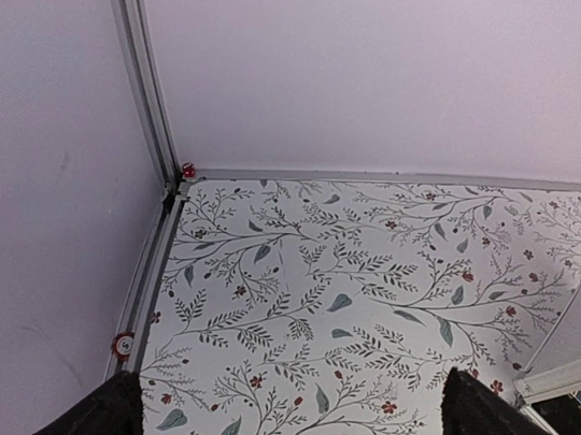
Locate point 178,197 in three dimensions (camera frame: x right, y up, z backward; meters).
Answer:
(-0.175, 0.032, -0.553)

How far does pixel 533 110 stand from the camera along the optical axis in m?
0.472

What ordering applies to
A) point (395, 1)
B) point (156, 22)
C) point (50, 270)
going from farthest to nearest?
point (156, 22) > point (395, 1) > point (50, 270)

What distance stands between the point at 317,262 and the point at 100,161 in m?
0.292

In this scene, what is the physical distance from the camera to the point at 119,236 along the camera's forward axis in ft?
1.472

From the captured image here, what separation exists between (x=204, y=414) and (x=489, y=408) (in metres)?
0.327

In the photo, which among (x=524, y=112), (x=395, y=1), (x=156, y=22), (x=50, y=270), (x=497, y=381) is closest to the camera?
(x=50, y=270)

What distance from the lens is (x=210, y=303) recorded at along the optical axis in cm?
41.4

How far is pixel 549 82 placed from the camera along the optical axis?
0.433 meters

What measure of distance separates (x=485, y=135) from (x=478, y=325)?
304 millimetres

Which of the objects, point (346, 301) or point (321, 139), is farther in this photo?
point (321, 139)

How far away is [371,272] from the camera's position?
0.441 meters

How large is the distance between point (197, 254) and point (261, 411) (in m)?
0.217

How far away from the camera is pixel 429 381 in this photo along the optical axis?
1.130 feet

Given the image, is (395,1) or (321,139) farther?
(321,139)

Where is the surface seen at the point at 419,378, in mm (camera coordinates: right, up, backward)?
(136, -171, -347)

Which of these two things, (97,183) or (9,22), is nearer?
(9,22)

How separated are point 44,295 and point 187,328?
163 mm

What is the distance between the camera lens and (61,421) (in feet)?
0.206

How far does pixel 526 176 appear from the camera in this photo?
22.34 inches

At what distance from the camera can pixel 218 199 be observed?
52.8cm

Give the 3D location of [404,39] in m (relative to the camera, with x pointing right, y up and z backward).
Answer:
(0.146, 0.230, -0.419)

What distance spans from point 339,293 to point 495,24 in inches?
16.00
